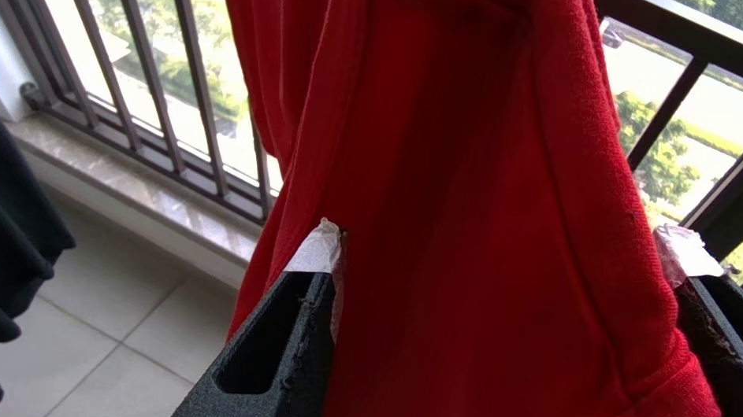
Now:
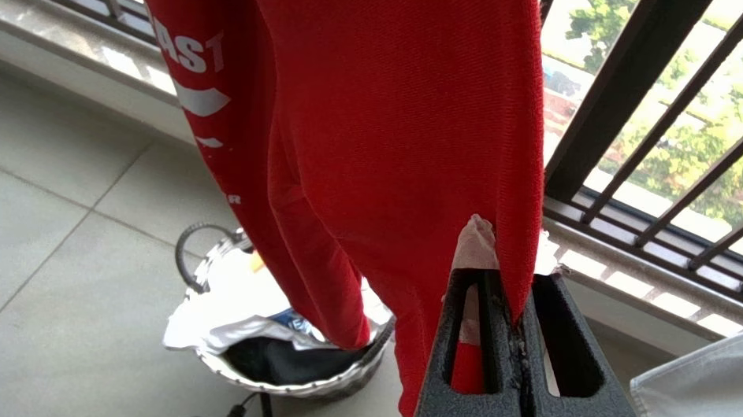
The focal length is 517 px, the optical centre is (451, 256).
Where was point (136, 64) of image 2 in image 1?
[189, 213]
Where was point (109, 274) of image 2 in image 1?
[128, 414]
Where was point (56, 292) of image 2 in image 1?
out of view
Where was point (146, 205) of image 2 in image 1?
[175, 343]
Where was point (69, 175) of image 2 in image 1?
[105, 306]
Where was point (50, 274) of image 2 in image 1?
[70, 410]
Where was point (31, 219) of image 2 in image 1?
[60, 350]
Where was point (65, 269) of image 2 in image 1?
[85, 406]
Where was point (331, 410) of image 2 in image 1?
out of view
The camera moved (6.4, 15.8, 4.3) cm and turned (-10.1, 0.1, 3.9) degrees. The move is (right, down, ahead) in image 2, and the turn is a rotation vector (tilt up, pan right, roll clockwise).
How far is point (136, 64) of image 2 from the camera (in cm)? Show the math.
Same point in image 1: (189, 213)
Lens distortion: small
Corrected for the turn = (189, 213) rotated by (10.1, -0.1, -3.9) degrees = (175, 138)
Disparity in y = 138 - 64 = 74 px
Pixels from centre = 138 - 256 = -118 px
Depth = (focal length × move down - pixels from centre × move ahead) / disparity = (517 × 15.8 - (-118) × 4.3) / 74 = (8168.6 - (-507.4)) / 74 = 8676 / 74 = 117.2 cm
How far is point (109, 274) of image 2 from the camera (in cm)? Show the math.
Same point in image 1: (128, 414)
Lens distortion: small
Corrected for the turn = (128, 414) rotated by (10.1, -0.1, -3.9) degrees = (148, 339)
Disparity in y = 339 - 274 = 65 px
Pixels from centre = 339 - 256 = 83 px
Depth = (focal length × move down - pixels from centre × move ahead) / disparity = (517 × 15.8 - 83 × 4.3) / 65 = (8168.6 - 356.9) / 65 = 7811.7 / 65 = 120.2 cm
